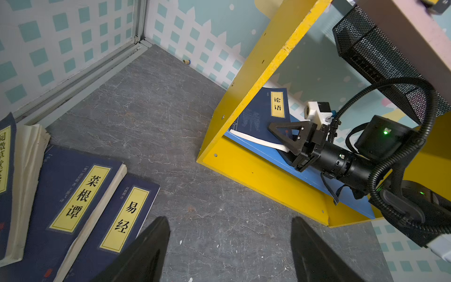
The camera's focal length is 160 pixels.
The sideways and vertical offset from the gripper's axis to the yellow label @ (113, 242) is 18 cm to the left and 16 cm down.
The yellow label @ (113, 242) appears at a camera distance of 25 cm.
